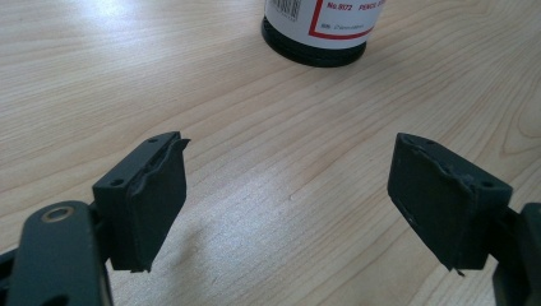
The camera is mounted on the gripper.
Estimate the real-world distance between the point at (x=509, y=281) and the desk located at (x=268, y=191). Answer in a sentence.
The Euclidean distance from the point at (x=509, y=281) to the desk located at (x=268, y=191) measures 9.4 cm.

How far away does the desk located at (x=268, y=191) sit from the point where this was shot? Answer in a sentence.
The distance between the lens and the desk located at (x=268, y=191) is 13.7 cm.

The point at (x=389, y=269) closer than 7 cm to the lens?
no

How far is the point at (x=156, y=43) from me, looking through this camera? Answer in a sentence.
Looking through the camera, the point at (x=156, y=43) is about 19.2 cm away.

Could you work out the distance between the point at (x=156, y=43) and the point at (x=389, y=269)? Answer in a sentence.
The actual distance between the point at (x=156, y=43) and the point at (x=389, y=269) is close to 19.7 cm.

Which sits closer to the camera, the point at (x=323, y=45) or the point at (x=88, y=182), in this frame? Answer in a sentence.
Comparing the point at (x=323, y=45) with the point at (x=88, y=182), the nearer to the camera is the point at (x=88, y=182).

